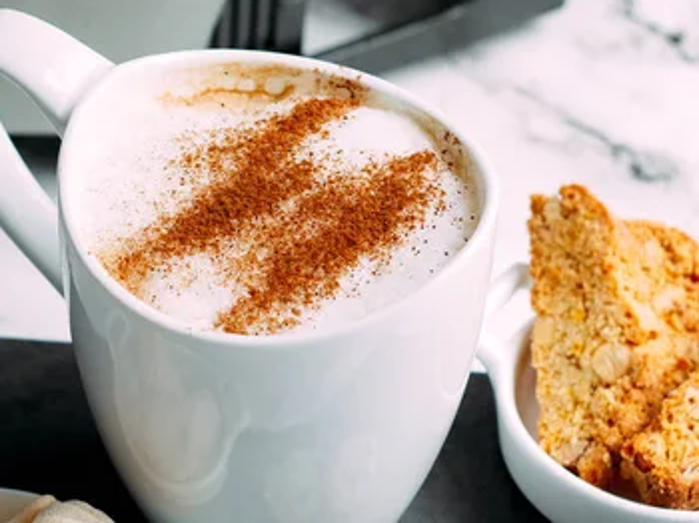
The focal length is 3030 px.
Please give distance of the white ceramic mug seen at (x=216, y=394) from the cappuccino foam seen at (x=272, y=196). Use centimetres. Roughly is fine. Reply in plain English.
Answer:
The vector from the white ceramic mug seen at (x=216, y=394) to the cappuccino foam seen at (x=272, y=196) has a length of 5 cm.
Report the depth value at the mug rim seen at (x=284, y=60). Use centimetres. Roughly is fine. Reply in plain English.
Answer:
The distance between the lens and the mug rim seen at (x=284, y=60) is 69 cm.
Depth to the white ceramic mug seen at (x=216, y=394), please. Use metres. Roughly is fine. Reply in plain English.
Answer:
From the lens, the white ceramic mug seen at (x=216, y=394) is about 0.64 m away.
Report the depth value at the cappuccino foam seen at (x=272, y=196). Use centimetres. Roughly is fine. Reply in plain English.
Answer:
The cappuccino foam seen at (x=272, y=196) has a depth from the camera of 67 cm.
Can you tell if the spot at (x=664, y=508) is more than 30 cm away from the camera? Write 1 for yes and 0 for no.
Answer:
1
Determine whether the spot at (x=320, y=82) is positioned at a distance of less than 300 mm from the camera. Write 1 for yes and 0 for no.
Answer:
0
